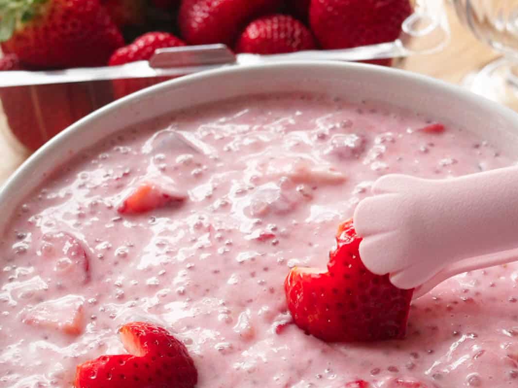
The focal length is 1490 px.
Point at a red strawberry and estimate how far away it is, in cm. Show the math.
Position in the image: (346, 296)
Edges: (287, 274), (405, 319)
Size in the image = sqrt((405 - 287)**2 + (319 - 274)**2) = 126 px
Real size ~ 3.4 cm
Depth = focal length * real size / size in the image = 1490 * 3.4 / 126 = 40.2 cm
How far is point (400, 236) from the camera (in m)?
0.391
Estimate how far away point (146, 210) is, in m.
0.444
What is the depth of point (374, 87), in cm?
47.2
